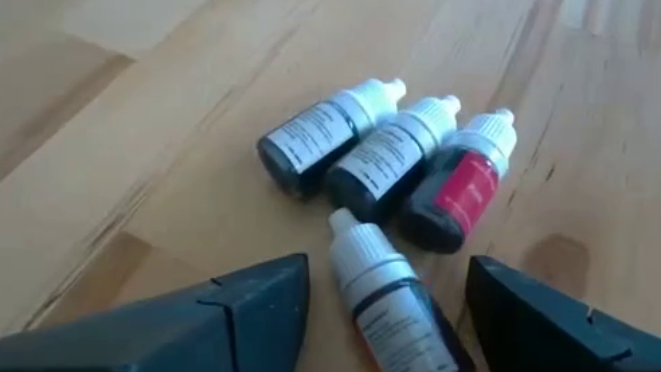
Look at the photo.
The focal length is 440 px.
Is the spot at pixel (315,167) less than 20 cm out from the lens? True or false?
true
Could you estimate how far the spot at pixel (94,231) is from the camera?
around 12.7 cm
Along the viewing direction, how far away is the spot at pixel (204,281)?
around 11.0 cm
is the spot at pixel (472,241) closer than 24 cm to the camera
True or false?
true
